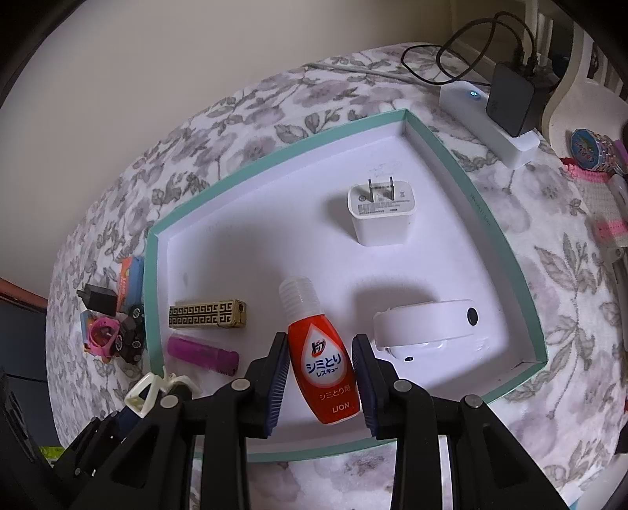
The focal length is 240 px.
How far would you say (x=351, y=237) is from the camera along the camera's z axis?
17.8cm

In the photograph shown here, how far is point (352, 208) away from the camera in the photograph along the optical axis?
138mm

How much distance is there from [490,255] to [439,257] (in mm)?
40

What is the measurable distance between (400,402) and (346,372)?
37 mm

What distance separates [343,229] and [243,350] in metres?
0.12

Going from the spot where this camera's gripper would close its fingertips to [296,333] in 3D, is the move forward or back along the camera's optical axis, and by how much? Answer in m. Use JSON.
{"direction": "back", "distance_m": 0.020}

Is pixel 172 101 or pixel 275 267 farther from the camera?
pixel 172 101

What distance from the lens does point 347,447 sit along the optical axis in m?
0.12

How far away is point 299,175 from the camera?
208 millimetres

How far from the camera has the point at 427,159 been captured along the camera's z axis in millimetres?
177

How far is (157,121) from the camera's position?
0.32 meters

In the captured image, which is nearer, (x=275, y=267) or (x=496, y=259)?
(x=496, y=259)

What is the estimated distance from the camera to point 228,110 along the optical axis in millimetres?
292

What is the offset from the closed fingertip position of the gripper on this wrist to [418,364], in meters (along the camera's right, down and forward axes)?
(0.064, 0.021, 0.012)

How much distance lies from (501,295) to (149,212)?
40.5 cm

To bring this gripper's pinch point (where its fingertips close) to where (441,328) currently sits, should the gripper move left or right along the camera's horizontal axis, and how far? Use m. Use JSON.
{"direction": "right", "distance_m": 0.058}

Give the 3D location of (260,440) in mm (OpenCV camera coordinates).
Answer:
(-46, 128, 152)

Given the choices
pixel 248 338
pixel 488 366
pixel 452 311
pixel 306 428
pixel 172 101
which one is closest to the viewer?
pixel 452 311

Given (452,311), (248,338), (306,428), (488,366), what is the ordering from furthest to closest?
(248,338)
(306,428)
(488,366)
(452,311)

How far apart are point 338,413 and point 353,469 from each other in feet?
0.28

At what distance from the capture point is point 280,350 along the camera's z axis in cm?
10.1

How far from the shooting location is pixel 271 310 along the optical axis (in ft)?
0.59

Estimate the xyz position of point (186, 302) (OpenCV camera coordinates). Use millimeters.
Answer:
(-127, 25, 206)

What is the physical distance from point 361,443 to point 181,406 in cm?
10.6

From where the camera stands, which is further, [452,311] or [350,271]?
[350,271]

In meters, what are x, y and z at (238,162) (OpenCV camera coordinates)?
(-0.091, -0.129, 0.241)

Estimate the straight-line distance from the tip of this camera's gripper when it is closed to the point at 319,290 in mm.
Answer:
52
